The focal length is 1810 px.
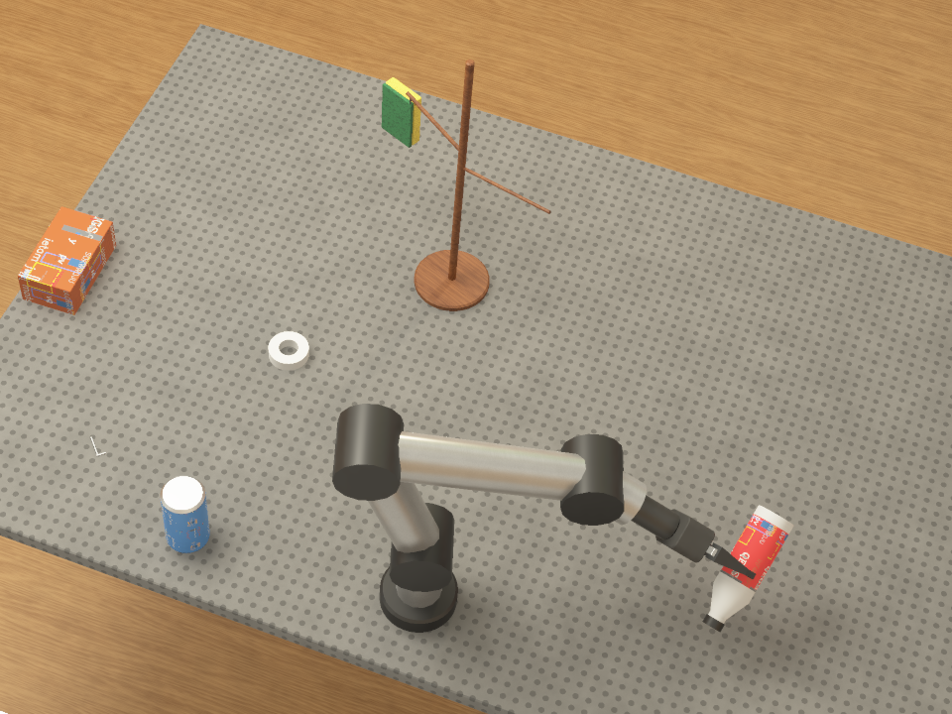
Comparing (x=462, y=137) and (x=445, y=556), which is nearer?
(x=445, y=556)

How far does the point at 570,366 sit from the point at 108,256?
801 mm

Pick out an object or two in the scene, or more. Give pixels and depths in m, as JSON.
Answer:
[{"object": "box", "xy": [67, 261], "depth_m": 2.968}, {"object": "can", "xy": [184, 514], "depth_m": 2.635}]

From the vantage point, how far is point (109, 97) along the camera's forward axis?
457.7cm

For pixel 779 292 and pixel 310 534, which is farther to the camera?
pixel 779 292

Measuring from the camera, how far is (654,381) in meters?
2.977

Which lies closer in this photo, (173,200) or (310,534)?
(310,534)

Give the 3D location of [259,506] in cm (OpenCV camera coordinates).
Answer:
(-33.4, 23.0, 278.7)

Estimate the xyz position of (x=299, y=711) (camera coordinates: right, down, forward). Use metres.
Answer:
(-0.352, 0.708, 3.612)

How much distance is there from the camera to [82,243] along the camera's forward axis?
2992 mm

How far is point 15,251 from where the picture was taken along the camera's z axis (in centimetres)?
426.3

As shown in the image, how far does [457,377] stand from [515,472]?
53.0 centimetres

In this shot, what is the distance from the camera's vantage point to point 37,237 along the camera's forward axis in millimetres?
4292

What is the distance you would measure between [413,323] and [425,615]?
567 mm

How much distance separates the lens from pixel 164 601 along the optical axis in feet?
12.268

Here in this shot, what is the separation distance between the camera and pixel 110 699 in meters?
3.602

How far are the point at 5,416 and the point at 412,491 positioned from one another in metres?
0.775

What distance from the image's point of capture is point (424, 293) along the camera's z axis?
9.970ft
